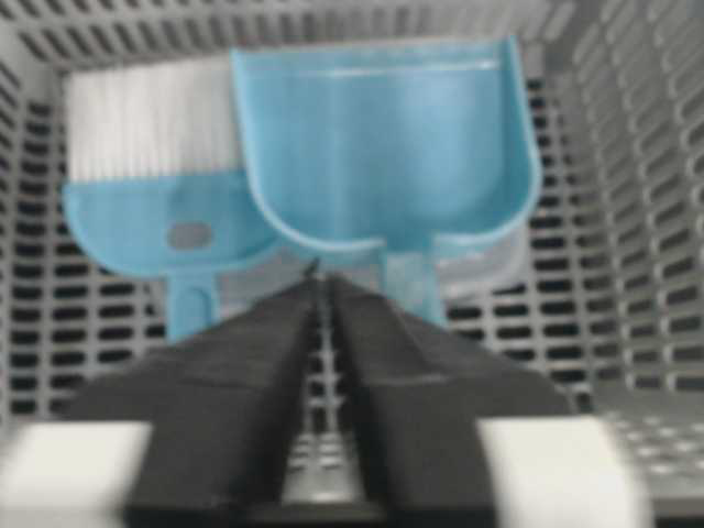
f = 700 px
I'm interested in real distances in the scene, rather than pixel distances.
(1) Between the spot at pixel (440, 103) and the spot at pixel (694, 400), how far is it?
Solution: 19.9 centimeters.
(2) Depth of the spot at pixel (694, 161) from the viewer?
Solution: 31.1 centimeters.
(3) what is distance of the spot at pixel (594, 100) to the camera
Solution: 38.5 centimeters.
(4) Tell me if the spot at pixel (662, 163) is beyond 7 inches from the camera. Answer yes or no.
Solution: Yes.
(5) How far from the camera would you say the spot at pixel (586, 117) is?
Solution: 39.2 centimeters.
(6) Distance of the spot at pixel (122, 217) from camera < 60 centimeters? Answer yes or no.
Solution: Yes.
